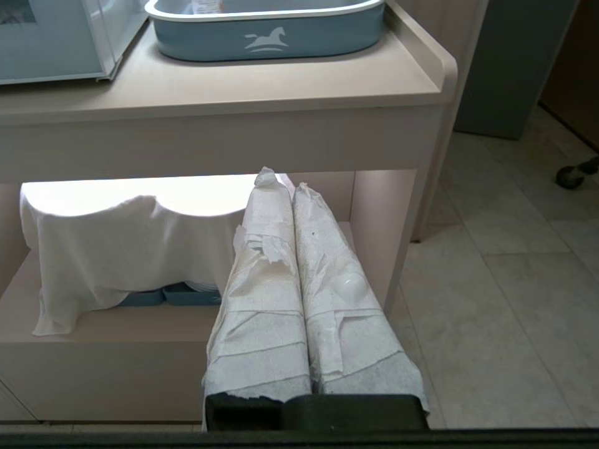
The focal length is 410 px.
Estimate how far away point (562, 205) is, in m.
1.600
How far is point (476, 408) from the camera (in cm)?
106.8
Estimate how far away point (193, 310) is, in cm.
85.1
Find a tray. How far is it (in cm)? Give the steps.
Location: (266, 40)
Edge pixels: (156, 30), (382, 30)
Span in the image = 382 - 156 = 226 px
True span ≈ 31.4 cm
Depth = focal length * true span / span in the image = 410 * 31.4 / 226 = 57.0 cm
